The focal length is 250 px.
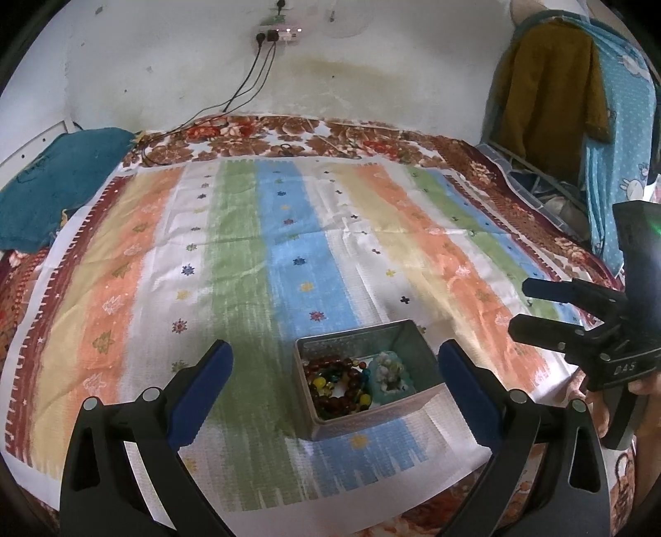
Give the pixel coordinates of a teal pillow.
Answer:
(54,182)

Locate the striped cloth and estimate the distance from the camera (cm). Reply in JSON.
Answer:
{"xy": [248, 256], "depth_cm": 41.1}

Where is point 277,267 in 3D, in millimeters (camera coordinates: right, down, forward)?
(-94, -9, 406)

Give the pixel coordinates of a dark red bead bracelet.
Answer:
(335, 386)

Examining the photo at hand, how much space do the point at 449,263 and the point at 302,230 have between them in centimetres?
31.0

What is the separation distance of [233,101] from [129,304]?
2.893ft

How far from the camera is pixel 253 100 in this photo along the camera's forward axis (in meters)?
0.80

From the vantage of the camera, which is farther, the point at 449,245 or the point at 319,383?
the point at 449,245

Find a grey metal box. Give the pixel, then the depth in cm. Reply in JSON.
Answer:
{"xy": [409, 407], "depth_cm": 23.3}

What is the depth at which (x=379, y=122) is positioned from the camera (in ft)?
3.33

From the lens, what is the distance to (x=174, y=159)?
65.1cm

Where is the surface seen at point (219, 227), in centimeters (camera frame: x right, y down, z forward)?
(-22.4, -8.7, 45.3)

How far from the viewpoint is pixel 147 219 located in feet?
1.41

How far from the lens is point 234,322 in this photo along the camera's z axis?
0.31 metres

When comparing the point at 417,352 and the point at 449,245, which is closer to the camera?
the point at 417,352

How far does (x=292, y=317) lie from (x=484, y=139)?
4.909 ft

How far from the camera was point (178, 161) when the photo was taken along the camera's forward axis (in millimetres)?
646

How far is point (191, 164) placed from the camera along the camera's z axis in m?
0.64

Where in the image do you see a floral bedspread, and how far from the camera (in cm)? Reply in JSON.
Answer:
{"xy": [289, 136], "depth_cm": 84.5}

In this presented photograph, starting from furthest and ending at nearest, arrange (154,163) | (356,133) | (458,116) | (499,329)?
(458,116)
(356,133)
(154,163)
(499,329)

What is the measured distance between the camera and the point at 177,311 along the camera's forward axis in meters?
0.30

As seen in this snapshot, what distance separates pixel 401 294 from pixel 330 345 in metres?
0.18
